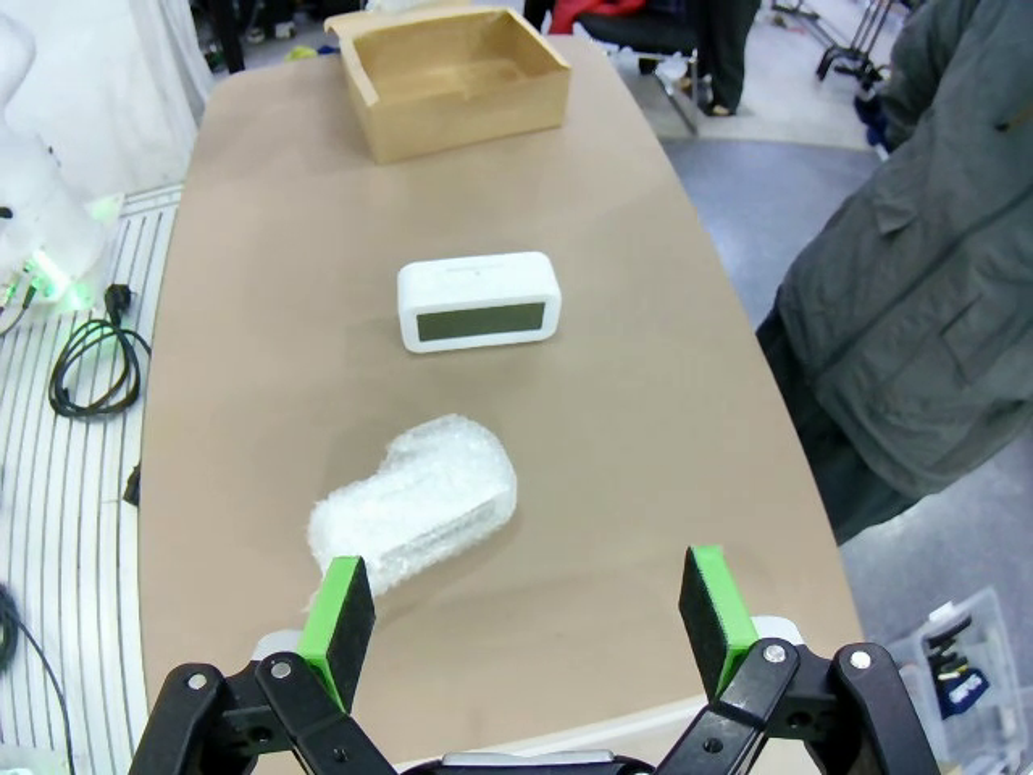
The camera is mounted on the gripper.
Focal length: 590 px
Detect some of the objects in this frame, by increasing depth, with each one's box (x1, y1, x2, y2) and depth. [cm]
white bubble wrap package: [308, 415, 516, 596]; 38.6 cm
white digital clock: [397, 252, 562, 354]; 46.9 cm
brown cardboard box: [326, 8, 570, 163]; 71.7 cm
black chair: [576, 10, 699, 134]; 174.3 cm

